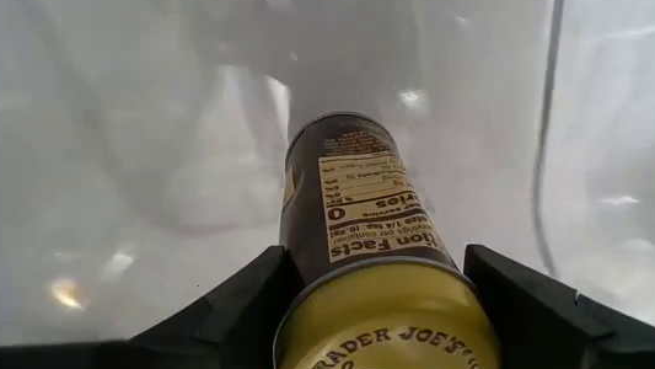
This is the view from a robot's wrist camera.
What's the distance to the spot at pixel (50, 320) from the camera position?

24.5 cm

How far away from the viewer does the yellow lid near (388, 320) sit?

7.0 cm

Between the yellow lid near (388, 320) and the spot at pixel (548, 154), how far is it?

17.9 cm

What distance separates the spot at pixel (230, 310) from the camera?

6.8 cm

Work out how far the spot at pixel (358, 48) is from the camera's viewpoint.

17.2 cm

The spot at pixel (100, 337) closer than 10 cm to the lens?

no

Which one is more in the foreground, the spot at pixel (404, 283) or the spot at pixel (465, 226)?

the spot at pixel (404, 283)

